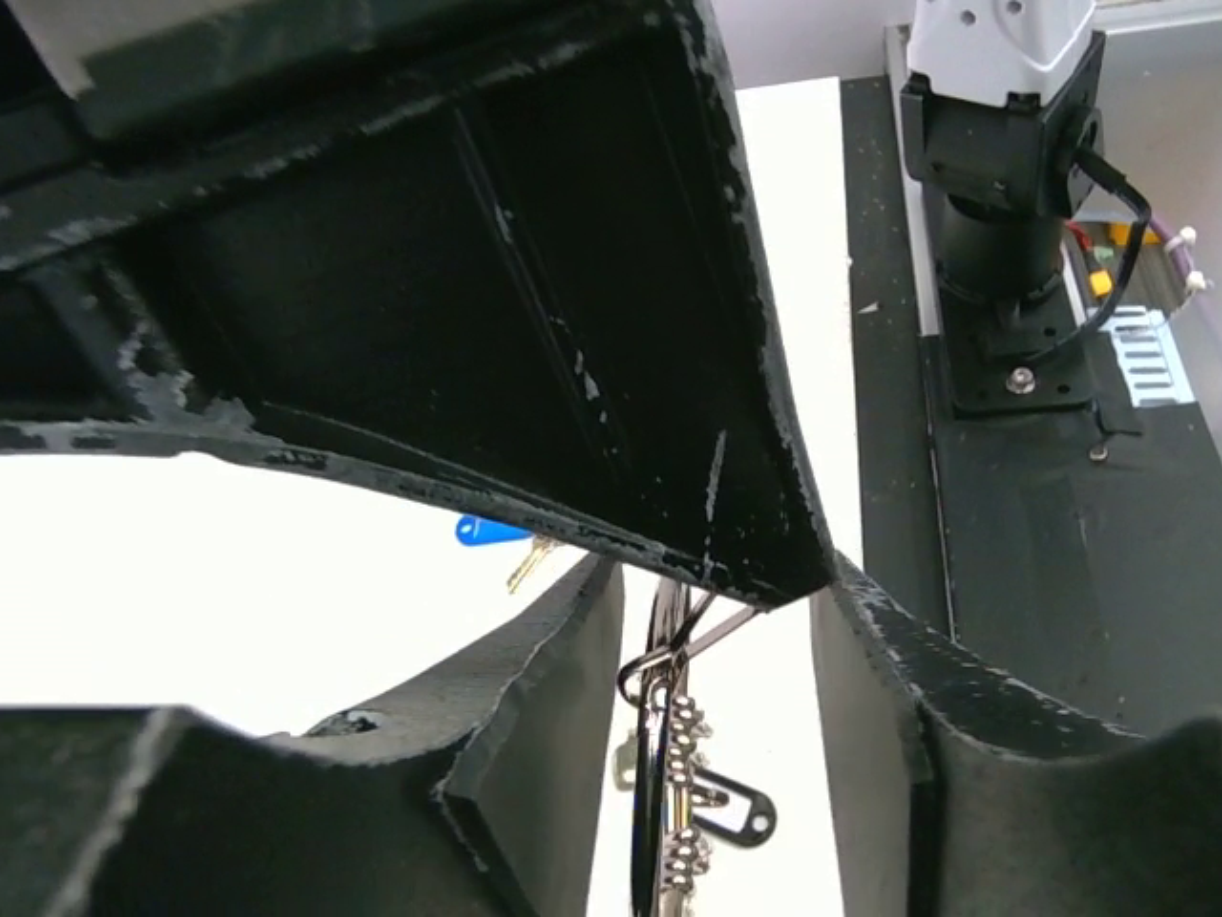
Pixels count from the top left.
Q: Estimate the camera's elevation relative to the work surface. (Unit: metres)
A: 0.343
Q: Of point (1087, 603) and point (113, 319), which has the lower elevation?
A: point (1087, 603)
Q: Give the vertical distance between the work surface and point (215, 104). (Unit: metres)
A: 0.316
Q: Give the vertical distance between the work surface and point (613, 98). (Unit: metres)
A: 0.303
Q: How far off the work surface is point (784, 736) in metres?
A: 0.000
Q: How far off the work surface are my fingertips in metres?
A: 0.214
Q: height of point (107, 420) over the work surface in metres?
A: 0.295
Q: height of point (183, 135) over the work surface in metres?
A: 0.314
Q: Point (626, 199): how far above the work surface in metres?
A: 0.293
